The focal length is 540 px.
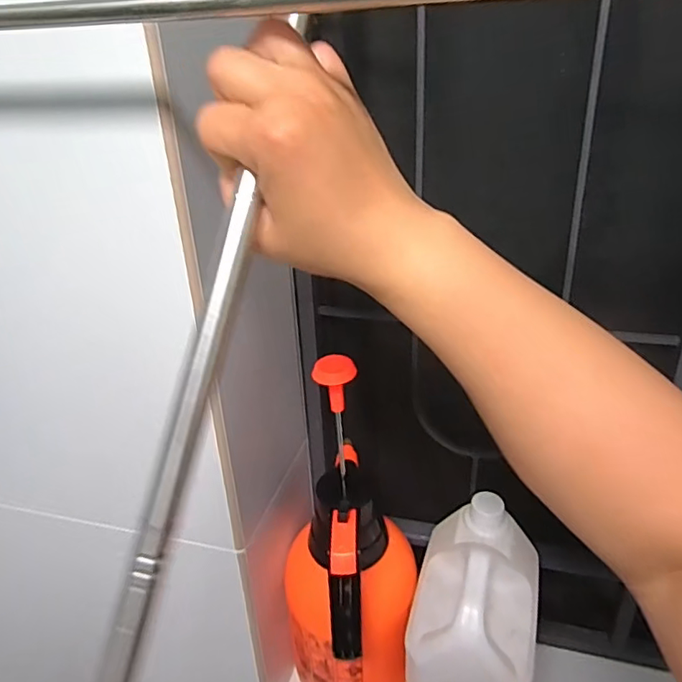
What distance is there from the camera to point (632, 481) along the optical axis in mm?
239

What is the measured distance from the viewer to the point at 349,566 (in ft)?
1.34

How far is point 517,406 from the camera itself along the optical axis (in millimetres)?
250

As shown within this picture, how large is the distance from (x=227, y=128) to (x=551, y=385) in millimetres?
181

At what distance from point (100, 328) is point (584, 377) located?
0.48m

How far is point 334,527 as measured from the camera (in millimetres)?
430

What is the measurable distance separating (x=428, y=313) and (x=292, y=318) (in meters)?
0.25

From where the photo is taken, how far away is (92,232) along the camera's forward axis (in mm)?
541

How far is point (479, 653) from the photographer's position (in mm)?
389

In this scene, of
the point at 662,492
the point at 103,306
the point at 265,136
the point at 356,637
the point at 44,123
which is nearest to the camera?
the point at 265,136

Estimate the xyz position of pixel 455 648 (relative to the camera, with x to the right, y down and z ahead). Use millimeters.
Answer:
(81, 214, 392)

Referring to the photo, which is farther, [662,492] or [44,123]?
[44,123]

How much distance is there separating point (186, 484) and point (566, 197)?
32.9cm

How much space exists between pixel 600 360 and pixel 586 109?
21.1 cm

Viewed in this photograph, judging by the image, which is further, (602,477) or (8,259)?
(8,259)

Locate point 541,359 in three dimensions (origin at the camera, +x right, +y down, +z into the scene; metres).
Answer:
(0.091, 0.008, 0.242)

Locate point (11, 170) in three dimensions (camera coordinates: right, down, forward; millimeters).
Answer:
(-288, -151, 474)

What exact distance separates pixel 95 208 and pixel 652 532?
0.53 metres

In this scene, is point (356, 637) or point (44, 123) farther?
point (44, 123)

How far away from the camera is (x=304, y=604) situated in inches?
18.93

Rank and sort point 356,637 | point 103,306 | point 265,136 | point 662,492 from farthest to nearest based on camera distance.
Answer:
point 103,306
point 356,637
point 662,492
point 265,136

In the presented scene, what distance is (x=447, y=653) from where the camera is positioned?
396 millimetres

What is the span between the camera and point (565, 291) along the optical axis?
16.52 inches
